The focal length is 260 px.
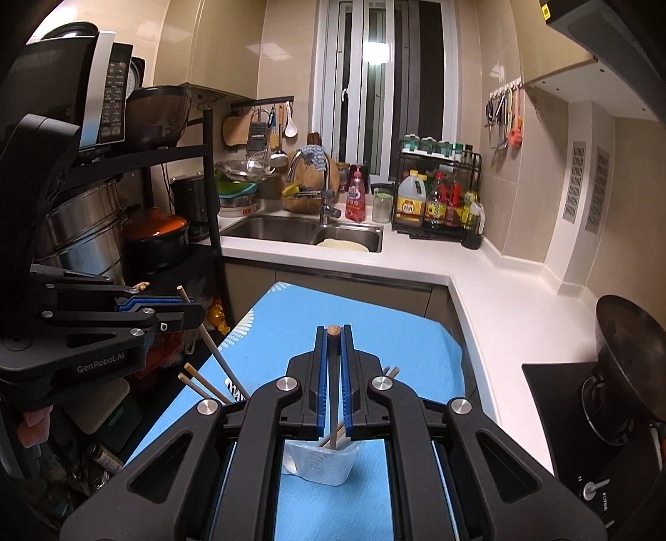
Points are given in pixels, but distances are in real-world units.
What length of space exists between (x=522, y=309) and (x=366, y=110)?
1.19m

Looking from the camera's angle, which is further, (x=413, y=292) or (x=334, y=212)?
(x=334, y=212)

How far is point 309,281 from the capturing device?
0.87 metres

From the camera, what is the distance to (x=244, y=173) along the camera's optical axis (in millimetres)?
1091

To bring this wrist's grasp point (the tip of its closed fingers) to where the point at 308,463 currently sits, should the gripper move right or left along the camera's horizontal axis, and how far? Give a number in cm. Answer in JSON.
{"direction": "left", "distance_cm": 3.0}

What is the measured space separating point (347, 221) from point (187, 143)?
2.920ft

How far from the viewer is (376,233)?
1.16 meters

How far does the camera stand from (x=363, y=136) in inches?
48.38

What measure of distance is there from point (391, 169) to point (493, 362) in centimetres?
111.8

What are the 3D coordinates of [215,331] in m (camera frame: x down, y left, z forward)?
(0.249, 0.501, 0.995)

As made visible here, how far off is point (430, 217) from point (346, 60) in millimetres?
994

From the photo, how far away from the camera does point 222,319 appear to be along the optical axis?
99.0 cm

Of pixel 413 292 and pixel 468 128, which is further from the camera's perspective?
pixel 468 128

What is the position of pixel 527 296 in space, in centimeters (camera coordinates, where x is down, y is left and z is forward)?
(7.6, -61.9, 63.5)

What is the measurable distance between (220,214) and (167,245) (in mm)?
579

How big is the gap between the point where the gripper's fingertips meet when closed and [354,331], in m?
0.46

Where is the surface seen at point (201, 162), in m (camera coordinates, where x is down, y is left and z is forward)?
(-0.576, 0.682, 1.113)

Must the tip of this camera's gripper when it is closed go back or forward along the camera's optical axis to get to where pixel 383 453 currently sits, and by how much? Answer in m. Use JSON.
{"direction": "forward", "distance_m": 0.187}

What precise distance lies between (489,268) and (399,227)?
44.9cm

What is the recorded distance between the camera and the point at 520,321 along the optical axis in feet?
1.73

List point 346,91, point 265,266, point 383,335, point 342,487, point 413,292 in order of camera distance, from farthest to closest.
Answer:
point 346,91, point 265,266, point 413,292, point 383,335, point 342,487

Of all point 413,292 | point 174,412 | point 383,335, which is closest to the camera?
point 174,412

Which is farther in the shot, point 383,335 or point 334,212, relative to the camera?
point 334,212

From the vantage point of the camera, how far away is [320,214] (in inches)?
47.90

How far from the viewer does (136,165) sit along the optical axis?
432mm

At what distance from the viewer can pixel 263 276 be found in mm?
906

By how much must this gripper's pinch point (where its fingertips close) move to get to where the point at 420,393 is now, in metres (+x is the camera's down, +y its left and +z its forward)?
(0.188, -0.163, 0.290)
